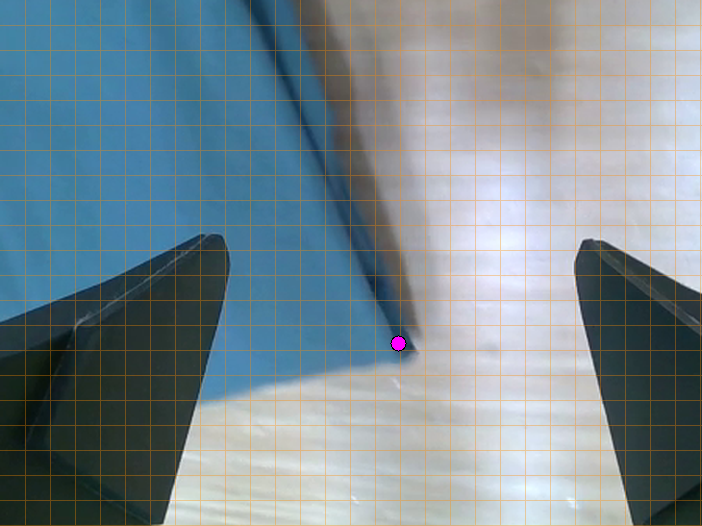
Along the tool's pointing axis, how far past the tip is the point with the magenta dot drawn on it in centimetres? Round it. 3 cm
